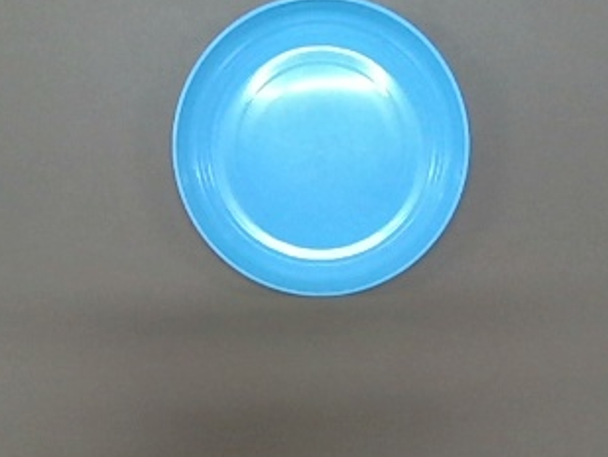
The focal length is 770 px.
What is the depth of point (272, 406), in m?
0.57
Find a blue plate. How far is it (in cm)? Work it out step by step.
Location: (319, 125)
Endpoints: (174, 144), (467, 144)
Size in pixels = 467 − 174 = 293 px
Real size ≈ 19.5 cm
Depth = focal length × real size / size in pixels = 770 × 19.5 / 293 = 51.2 cm
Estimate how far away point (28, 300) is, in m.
0.56
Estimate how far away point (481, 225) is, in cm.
54.2
